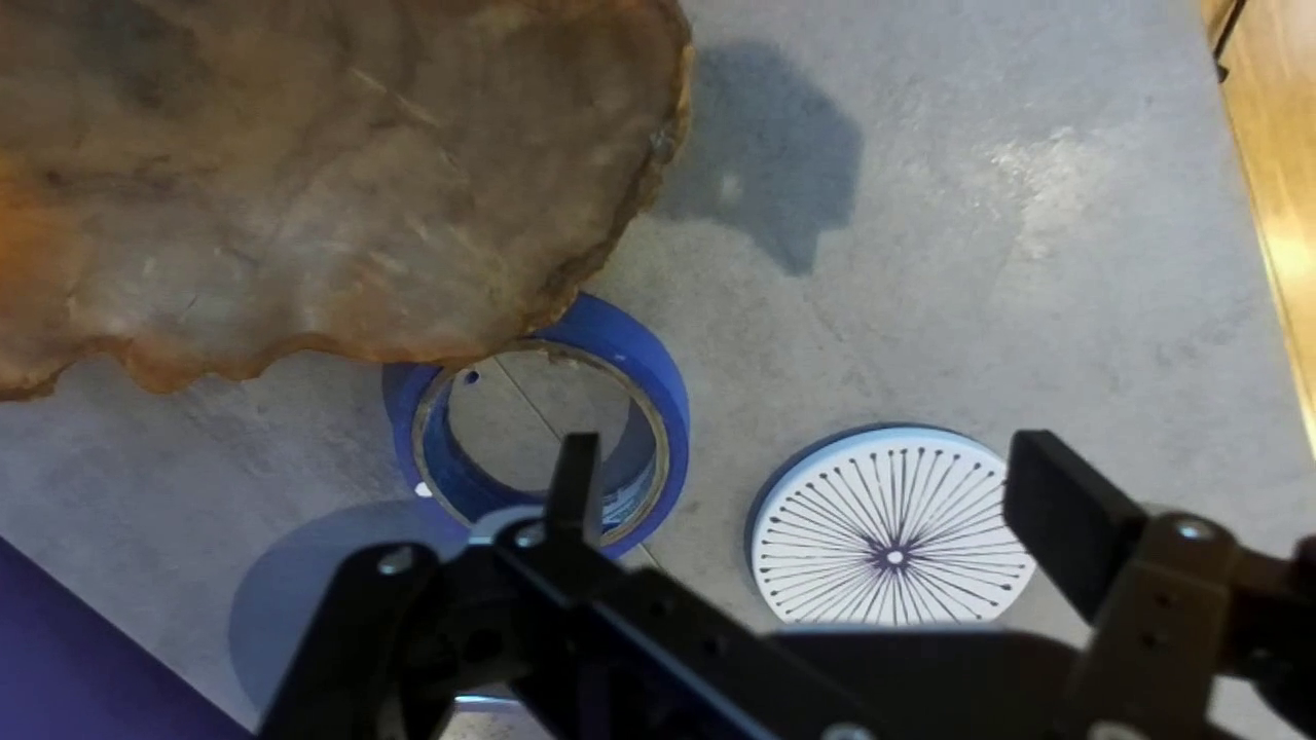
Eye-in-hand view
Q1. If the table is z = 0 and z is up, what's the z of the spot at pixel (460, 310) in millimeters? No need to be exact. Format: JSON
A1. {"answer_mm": 43}

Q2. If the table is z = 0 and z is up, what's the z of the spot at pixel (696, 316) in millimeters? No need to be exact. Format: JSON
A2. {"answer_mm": 0}

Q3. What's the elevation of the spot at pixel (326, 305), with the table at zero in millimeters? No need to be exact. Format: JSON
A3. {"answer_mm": 41}

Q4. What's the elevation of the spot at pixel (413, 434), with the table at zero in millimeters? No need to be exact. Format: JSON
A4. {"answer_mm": 25}

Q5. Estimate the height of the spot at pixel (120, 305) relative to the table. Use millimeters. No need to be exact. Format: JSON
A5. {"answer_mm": 38}

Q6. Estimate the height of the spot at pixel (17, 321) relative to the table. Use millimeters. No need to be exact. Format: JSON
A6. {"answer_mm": 41}

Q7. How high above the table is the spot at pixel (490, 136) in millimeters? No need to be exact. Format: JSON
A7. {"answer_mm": 25}

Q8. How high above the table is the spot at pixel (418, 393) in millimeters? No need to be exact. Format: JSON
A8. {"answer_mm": 24}

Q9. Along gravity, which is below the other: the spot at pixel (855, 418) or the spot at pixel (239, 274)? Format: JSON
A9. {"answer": "spot at pixel (855, 418)"}

